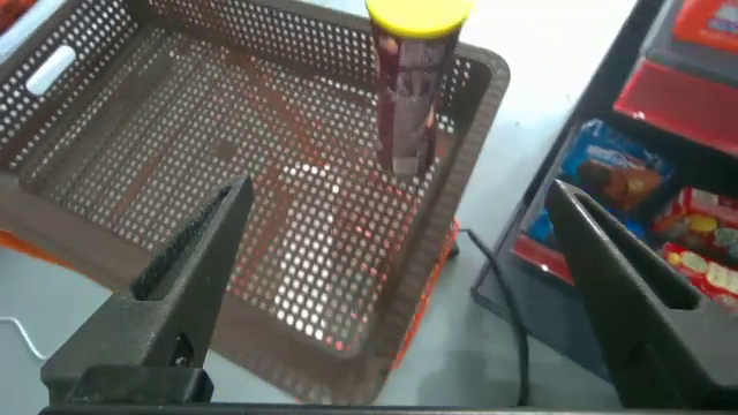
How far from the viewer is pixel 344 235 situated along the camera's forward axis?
380 millimetres

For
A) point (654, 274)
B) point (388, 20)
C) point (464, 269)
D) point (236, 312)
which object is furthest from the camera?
point (464, 269)

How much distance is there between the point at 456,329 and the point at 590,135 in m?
0.629

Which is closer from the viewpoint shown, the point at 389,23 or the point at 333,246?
the point at 389,23

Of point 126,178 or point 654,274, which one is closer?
point 654,274

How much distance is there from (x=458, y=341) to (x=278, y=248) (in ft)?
2.602

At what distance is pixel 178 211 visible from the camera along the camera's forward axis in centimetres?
40.9

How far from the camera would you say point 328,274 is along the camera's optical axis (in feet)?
1.201

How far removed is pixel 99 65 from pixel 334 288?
43.3 cm

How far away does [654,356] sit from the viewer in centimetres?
7.9

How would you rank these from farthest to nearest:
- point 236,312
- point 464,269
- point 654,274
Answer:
1. point 464,269
2. point 236,312
3. point 654,274

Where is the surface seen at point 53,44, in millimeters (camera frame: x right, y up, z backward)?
(-374, 200, -443)

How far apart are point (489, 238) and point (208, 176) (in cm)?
89.7

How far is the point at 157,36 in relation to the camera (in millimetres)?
509

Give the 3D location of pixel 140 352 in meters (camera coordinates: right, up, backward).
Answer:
(-0.042, -0.026, -0.068)

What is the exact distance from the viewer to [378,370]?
269 millimetres

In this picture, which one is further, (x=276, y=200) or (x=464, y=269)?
(x=464, y=269)

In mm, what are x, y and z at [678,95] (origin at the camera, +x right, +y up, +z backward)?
(237, 90, -284)

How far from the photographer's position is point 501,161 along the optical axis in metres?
1.220

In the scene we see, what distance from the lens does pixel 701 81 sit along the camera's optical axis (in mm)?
274

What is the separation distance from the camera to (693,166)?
57.8cm

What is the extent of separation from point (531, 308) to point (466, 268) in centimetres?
20.0

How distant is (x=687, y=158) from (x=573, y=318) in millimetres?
514
